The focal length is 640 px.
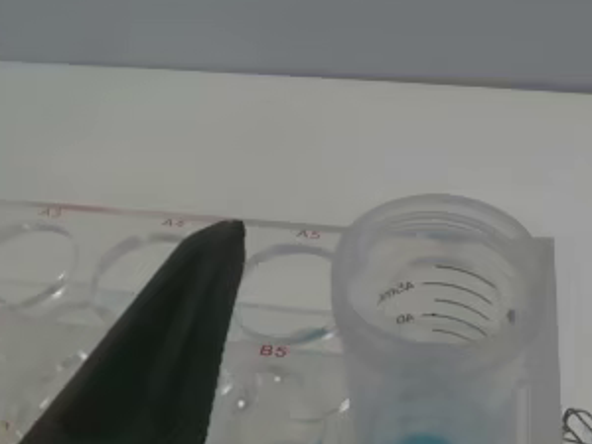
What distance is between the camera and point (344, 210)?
0.277m

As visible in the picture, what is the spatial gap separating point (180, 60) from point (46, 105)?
0.073 m

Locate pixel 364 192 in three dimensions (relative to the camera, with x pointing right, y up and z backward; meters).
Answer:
(0.031, 0.013, -0.283)

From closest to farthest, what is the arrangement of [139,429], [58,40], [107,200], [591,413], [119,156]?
1. [139,429]
2. [591,413]
3. [107,200]
4. [119,156]
5. [58,40]

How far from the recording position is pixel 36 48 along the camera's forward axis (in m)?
0.383

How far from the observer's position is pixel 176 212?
288 millimetres

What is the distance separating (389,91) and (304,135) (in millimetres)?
53

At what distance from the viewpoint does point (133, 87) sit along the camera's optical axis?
0.363 meters

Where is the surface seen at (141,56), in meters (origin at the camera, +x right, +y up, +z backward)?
(-0.082, 0.089, -0.371)

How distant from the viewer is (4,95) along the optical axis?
1.208 ft

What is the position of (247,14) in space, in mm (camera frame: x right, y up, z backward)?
(-23, 103, -337)

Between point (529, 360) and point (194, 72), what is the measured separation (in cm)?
24.2

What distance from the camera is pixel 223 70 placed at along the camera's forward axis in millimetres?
363

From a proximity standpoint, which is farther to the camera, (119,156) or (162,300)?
(119,156)

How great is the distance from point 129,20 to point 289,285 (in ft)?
0.613

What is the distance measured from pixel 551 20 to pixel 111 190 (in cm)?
21.8

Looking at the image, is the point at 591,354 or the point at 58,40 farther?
the point at 58,40

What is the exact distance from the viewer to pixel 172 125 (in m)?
0.334

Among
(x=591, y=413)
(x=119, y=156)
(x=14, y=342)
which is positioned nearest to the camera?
(x=14, y=342)

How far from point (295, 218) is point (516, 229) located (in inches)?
3.63

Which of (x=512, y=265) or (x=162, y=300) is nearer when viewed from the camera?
(x=162, y=300)

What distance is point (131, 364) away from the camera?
0.287 ft

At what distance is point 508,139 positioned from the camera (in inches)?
11.72
